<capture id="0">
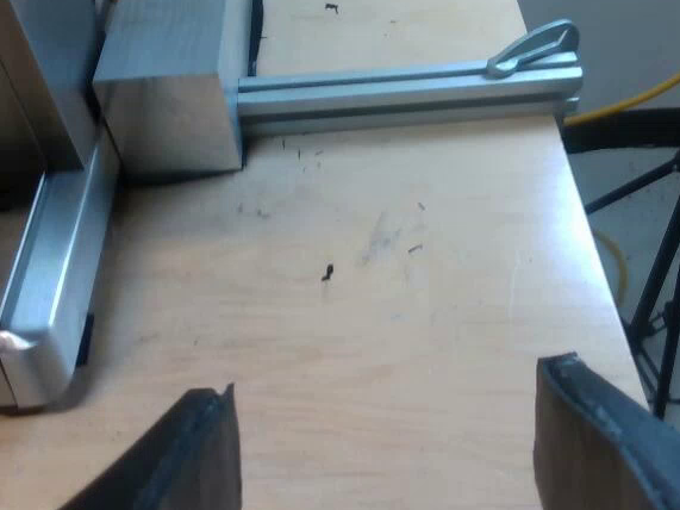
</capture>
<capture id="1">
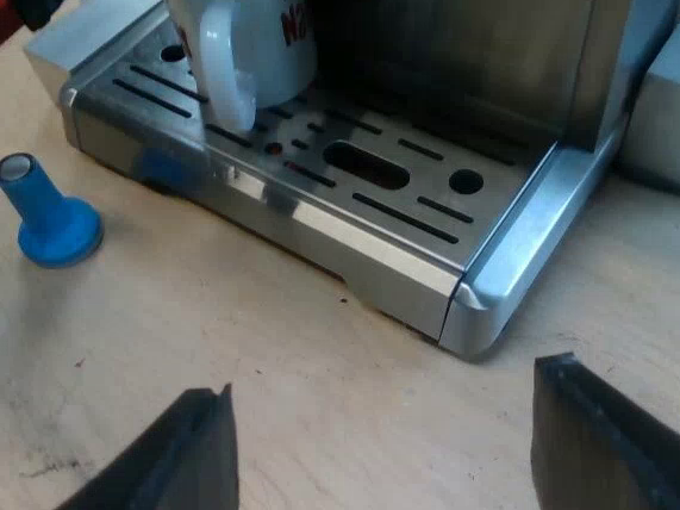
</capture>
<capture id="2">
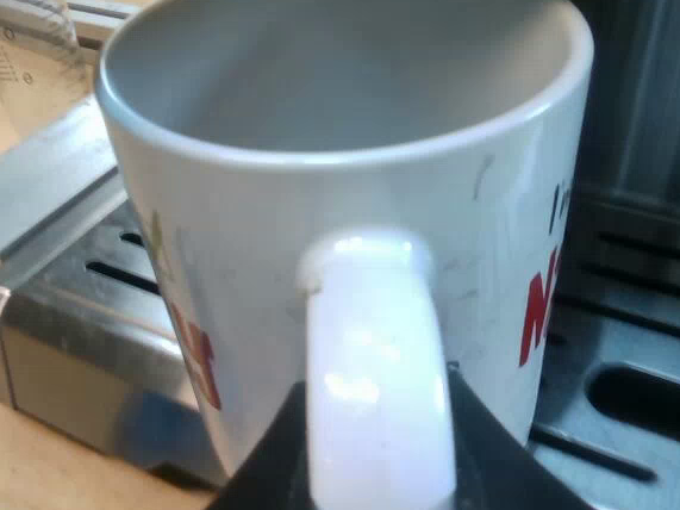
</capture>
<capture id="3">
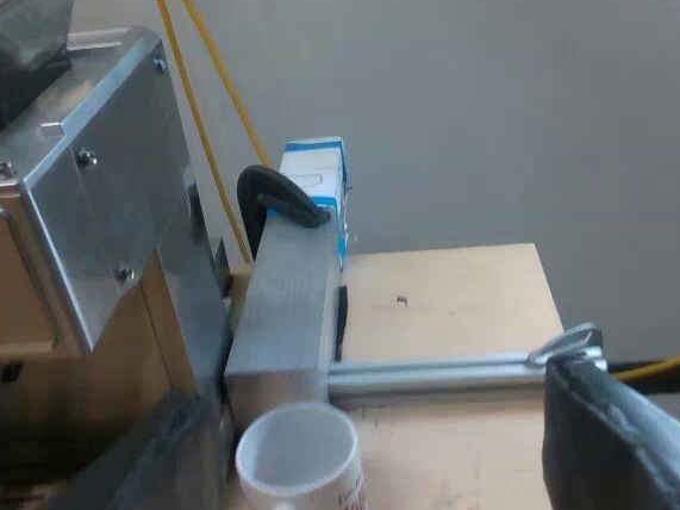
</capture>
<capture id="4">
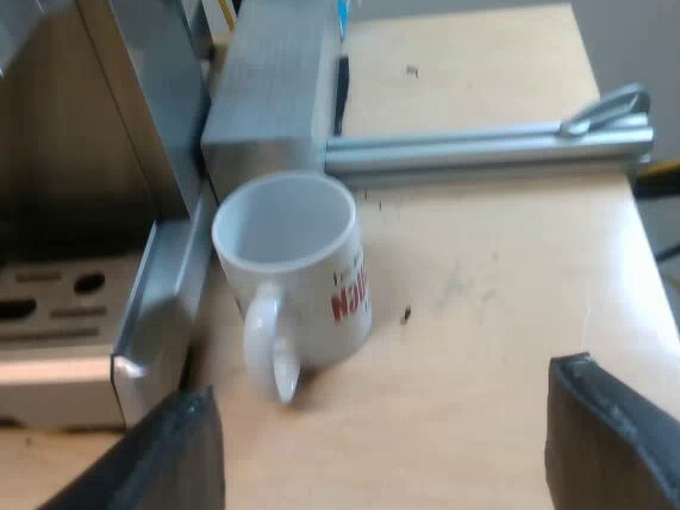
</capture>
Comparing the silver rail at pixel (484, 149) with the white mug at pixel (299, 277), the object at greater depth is the silver rail.
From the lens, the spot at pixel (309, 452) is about 0.408 m away.
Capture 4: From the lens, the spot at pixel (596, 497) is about 0.097 m away.
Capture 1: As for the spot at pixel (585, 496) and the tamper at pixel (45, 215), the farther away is the tamper at pixel (45, 215).
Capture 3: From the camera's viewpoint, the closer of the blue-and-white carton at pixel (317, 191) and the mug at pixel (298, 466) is the mug.
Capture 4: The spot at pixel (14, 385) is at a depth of 0.406 m.
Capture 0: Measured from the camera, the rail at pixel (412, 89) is 0.504 m away.
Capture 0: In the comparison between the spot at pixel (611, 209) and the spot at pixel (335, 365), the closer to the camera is the spot at pixel (335, 365).
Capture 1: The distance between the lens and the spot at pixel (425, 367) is 0.401 m.
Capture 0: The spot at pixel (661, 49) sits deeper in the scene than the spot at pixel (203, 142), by 0.957 m.
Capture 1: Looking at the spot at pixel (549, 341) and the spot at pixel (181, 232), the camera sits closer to the spot at pixel (549, 341).
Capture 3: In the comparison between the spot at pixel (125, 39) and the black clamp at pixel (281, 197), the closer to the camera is the spot at pixel (125, 39).
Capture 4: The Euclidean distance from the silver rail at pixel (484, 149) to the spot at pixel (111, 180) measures 0.262 m.
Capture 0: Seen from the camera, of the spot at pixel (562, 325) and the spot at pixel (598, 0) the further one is the spot at pixel (598, 0).
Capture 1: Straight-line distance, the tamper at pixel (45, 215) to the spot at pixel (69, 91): 0.090 m.
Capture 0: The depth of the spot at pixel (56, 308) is 0.374 m.
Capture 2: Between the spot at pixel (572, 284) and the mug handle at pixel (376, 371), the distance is 0.144 m.
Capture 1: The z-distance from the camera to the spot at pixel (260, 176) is 0.422 m.
